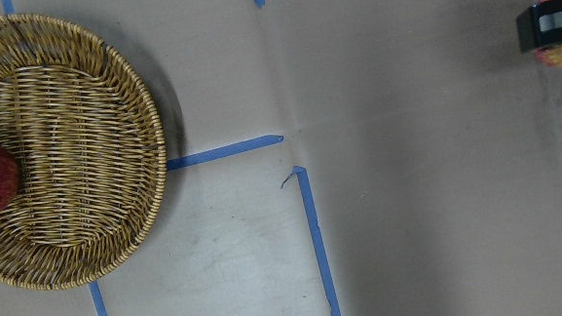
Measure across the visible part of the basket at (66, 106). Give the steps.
True size: about 23.0 cm
Opposite edges: (73, 24), (73, 286)
Size in the image = 286 - 24 = 262 px
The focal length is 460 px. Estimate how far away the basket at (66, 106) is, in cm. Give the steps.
Depth = focal length * true size / size in the image = 460 * 23.0 / 262 = 40.4 cm
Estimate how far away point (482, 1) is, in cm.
39.8
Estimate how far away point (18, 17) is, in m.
0.39
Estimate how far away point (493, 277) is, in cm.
43.6
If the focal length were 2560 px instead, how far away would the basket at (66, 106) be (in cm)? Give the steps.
Depth = focal length * true size / size in the image = 2560 * 23.0 / 262 = 224.7 cm
